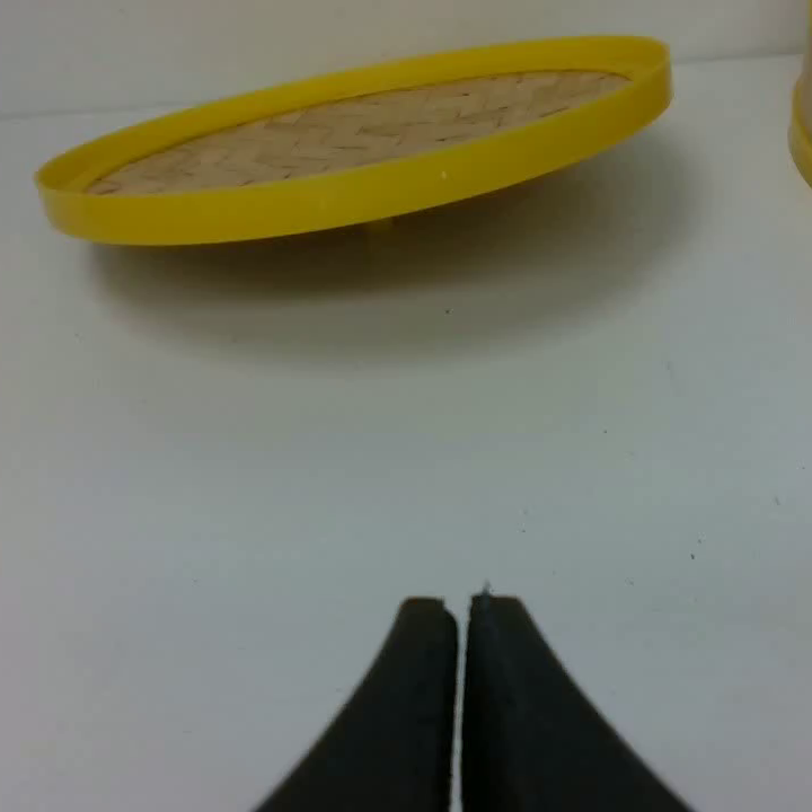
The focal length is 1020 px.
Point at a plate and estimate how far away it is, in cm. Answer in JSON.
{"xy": [387, 139], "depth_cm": 48.3}
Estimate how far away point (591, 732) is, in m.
0.085
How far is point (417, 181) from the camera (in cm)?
31.2
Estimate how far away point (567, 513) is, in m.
0.313
